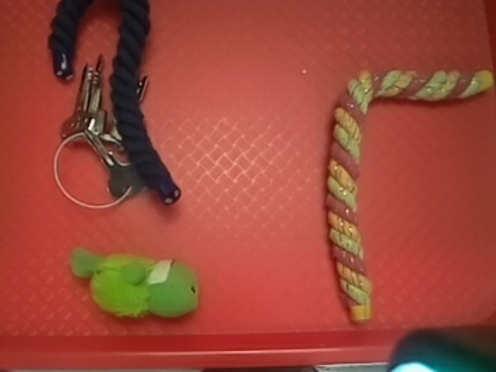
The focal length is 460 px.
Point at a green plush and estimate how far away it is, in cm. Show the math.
Pixel: (130, 285)
Edge pixels: (91, 281), (197, 295)
Span in pixels = √((197 - 91)² + (295 - 281)²) = 107 px
Physical span ≈ 5.9 cm
Distance from the camera = focal length × physical span / span in pixels = 460 × 5.9 / 107 = 25.4 cm
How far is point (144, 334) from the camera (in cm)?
27.9
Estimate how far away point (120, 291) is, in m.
0.25
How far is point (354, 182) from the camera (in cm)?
28.0
